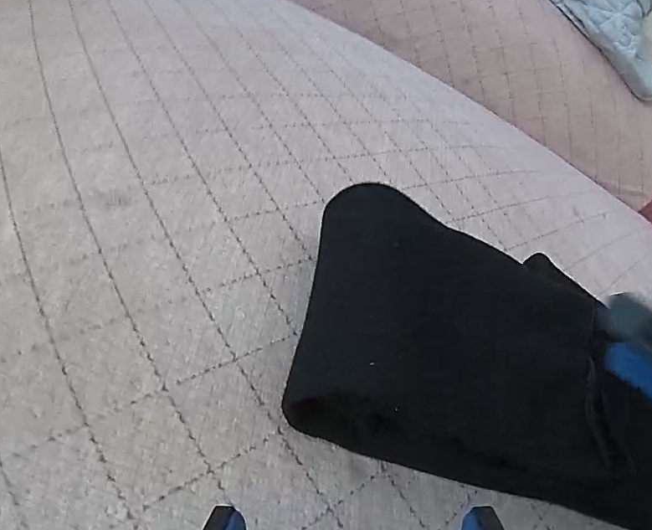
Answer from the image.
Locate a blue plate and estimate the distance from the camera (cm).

I don't see any blue plate in this image.

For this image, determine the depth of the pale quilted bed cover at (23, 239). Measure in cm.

19.3 centimetres

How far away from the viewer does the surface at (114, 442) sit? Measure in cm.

15.5 centimetres

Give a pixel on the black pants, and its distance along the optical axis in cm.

(441, 340), 20.9 centimetres

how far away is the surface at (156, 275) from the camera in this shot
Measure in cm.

21.3 centimetres

